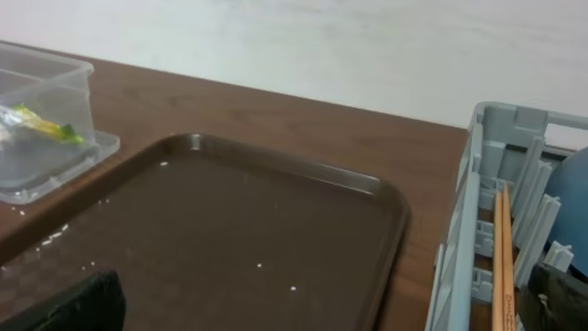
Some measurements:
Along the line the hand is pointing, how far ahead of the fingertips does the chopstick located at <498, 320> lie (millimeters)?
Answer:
Roughly 136 millimeters.
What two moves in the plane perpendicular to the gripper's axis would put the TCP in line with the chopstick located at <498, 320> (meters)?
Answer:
To line the gripper up with the chopstick located at <498, 320> in its own frame, it should move 0.126 meters to the right and 0.150 meters down.
